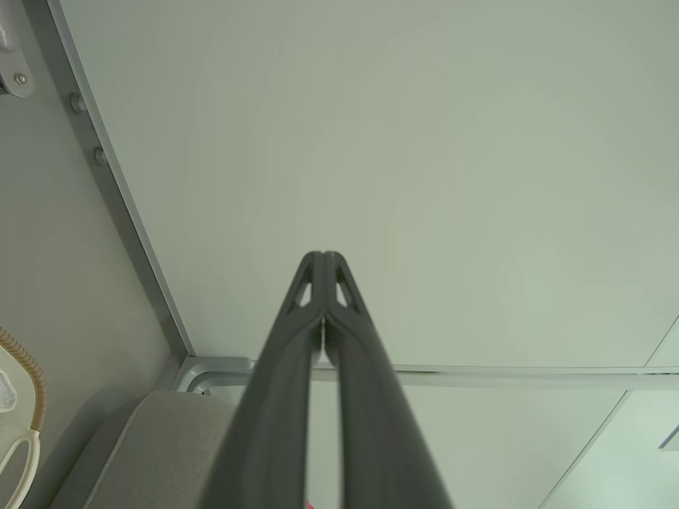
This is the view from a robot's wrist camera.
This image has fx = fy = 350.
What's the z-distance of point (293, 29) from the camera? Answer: I'd say 0.467 meters.
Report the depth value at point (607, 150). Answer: The depth is 0.514 meters.
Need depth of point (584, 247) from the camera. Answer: Roughly 0.607 meters from the viewpoint.
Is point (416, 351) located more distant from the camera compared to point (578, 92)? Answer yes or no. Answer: Yes
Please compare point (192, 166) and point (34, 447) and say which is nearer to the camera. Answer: Point (34, 447).
